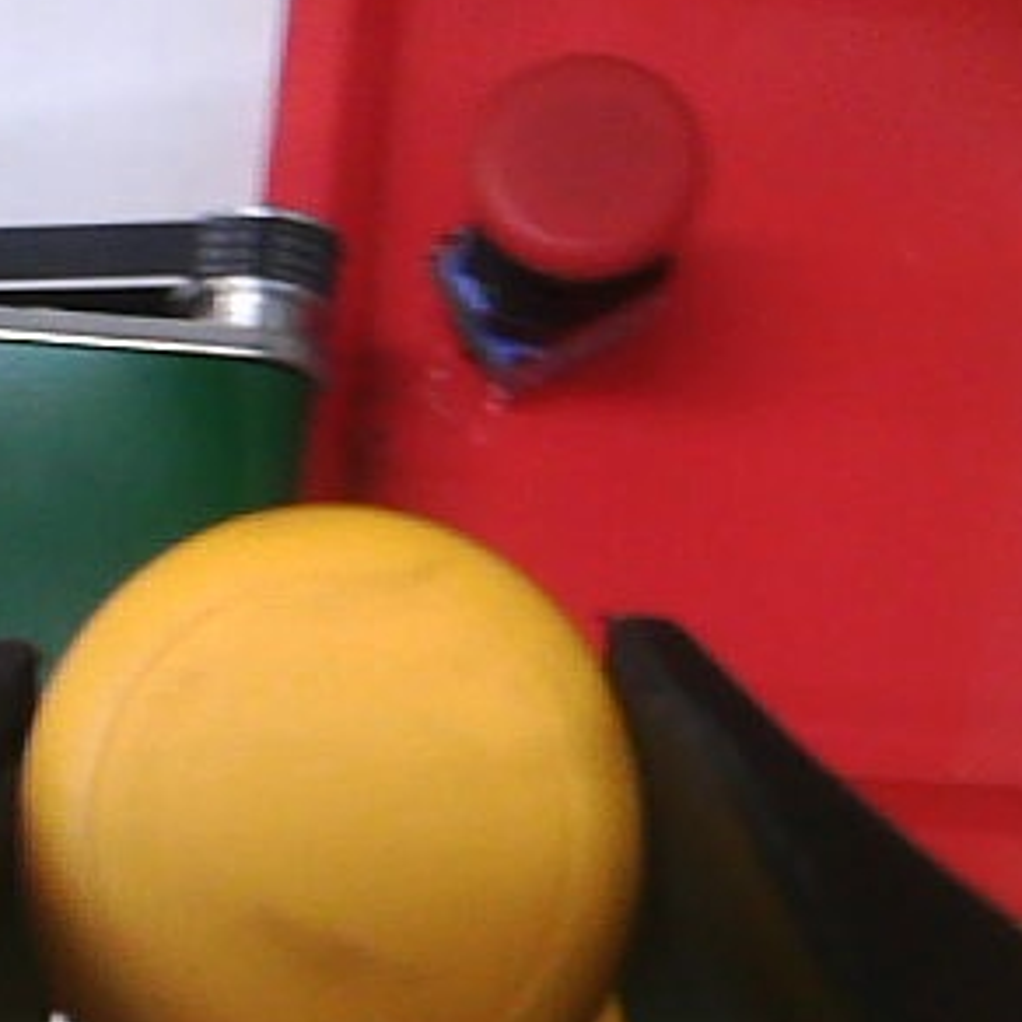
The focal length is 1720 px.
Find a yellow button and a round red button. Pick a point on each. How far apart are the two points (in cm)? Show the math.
Yellow button: at (330, 789), depth ≈ 10.0 cm
Round red button: at (586, 141), depth ≈ 27.1 cm
Difference across the image ≈ 6.8 cm
Depth difference = 27.1 - 10.0 = 17.1 cm
Straight-line distance = √(difference across the image² + depth difference²) = √(6.8² + 17.1²) = 18.4 cm
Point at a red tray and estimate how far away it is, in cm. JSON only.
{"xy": [1013, 432], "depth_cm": 33.4}
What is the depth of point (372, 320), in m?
0.34
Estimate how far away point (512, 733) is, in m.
0.10
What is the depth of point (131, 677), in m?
0.10
